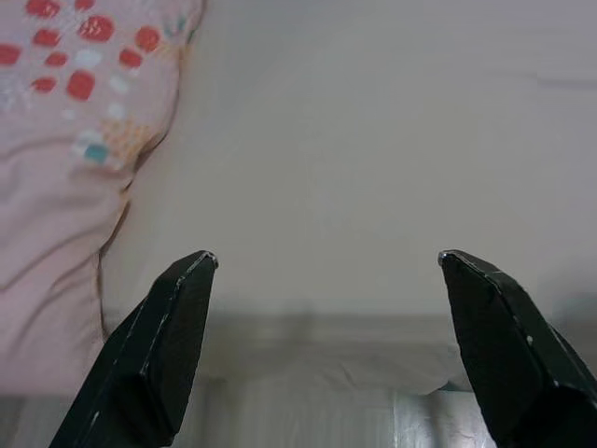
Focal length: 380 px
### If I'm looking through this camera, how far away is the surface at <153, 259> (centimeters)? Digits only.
40.8

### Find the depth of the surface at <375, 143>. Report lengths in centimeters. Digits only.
39.6

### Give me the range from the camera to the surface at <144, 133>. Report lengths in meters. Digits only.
0.441

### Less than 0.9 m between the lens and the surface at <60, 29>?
yes

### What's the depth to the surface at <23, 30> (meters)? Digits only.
0.422

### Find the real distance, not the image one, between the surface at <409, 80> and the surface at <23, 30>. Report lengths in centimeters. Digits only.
43.3

